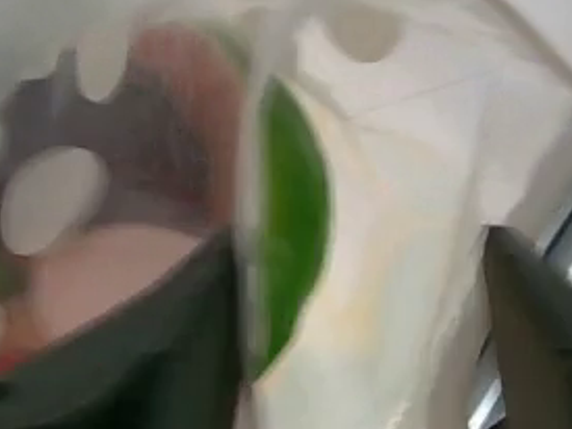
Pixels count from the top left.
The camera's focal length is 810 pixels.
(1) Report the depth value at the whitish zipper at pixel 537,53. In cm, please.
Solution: 45.4 cm.
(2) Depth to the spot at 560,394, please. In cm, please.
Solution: 8.7 cm.
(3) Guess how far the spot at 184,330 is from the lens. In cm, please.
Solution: 9.7 cm.
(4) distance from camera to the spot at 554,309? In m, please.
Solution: 0.098 m.
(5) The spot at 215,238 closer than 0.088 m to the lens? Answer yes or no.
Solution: No.
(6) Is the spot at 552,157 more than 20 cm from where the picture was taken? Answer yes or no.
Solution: Yes.
